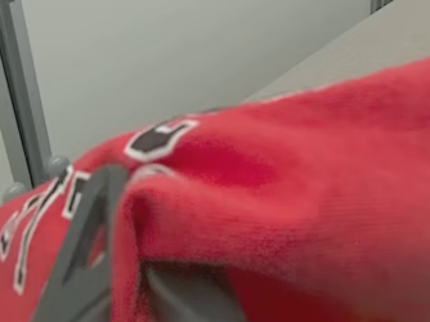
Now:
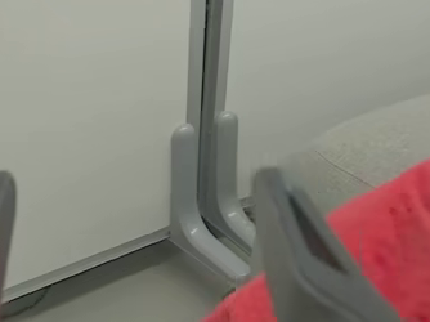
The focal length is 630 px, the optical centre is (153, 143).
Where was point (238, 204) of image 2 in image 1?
hidden
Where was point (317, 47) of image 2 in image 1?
[130, 65]
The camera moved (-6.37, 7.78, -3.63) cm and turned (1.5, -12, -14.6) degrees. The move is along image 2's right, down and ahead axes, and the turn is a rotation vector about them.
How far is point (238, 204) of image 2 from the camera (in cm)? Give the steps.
Match in image 1: hidden, so can't triangulate
Estimated depth ≈ 98.2 cm
